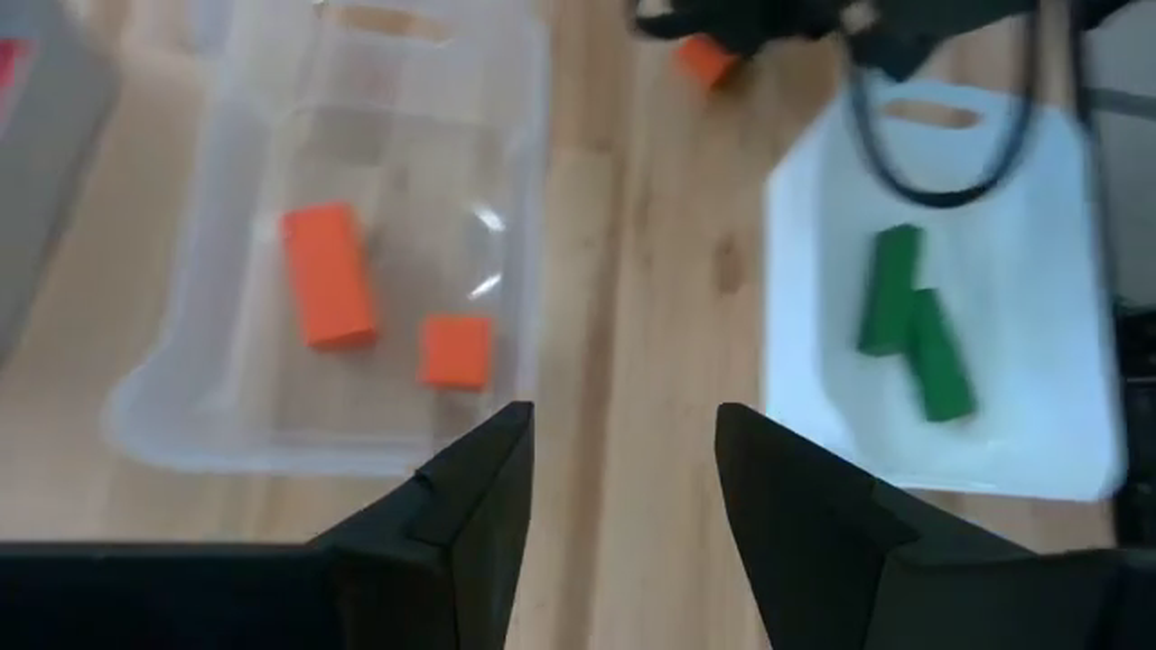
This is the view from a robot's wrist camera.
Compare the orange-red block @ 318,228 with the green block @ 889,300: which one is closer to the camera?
That's the orange-red block.
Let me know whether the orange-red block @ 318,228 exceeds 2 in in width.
no
